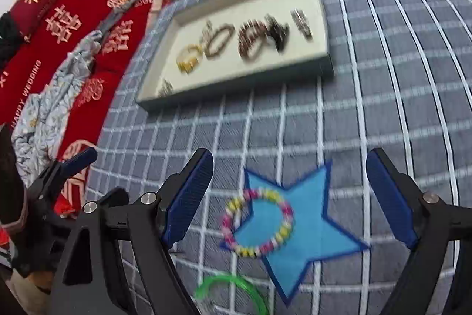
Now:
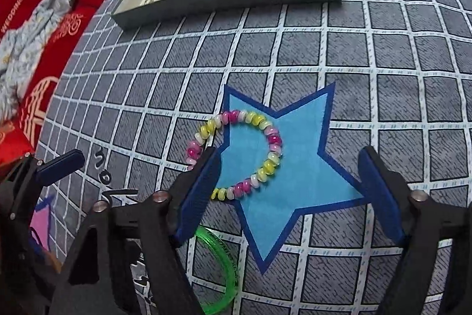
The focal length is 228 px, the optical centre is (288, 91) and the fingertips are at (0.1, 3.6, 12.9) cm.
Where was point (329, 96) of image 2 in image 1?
[327, 170]
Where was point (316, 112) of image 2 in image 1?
[317, 185]
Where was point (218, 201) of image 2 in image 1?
[250, 258]
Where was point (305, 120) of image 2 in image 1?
[310, 192]
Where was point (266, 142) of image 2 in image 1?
[281, 212]
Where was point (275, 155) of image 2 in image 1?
[288, 221]
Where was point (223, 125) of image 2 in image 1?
[247, 201]
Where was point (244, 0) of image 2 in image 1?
[248, 83]
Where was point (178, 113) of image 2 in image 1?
[210, 191]
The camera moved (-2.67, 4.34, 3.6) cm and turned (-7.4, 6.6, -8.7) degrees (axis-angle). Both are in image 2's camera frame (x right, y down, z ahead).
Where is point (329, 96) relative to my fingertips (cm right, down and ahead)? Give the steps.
In image 1: (327, 170)
Lens distortion: too large to triangulate
Depth: about 16.5 cm
Right of the camera = (x - centre x) * depth / focal length = (329 - 288) * 16.5 / 228 = 3.0 cm
Down from the camera = (y - centre y) * depth / focal length = (96 - 91) * 16.5 / 228 = 0.4 cm
From the fingertips = (right, down, depth) - fingertips = (3.0, 0.4, 16.5) - (0.1, 3.6, 12.9) = (2.9, -3.2, 3.6) cm
If I closed now, would that point be between the fingertips? no
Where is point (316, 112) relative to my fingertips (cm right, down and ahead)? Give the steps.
In image 1: (317, 185)
Lens distortion: too large to triangulate
Depth: about 16.1 cm
Right of the camera = (x - centre x) * depth / focal length = (316 - 288) * 16.1 / 228 = 2.0 cm
Down from the camera = (y - centre y) * depth / focal length = (112 - 91) * 16.1 / 228 = 1.5 cm
From the fingertips = (right, down, depth) - fingertips = (2.0, 1.5, 16.1) - (0.1, 3.6, 12.9) = (1.9, -2.1, 3.2) cm
If I closed now, would that point be between the fingertips? no
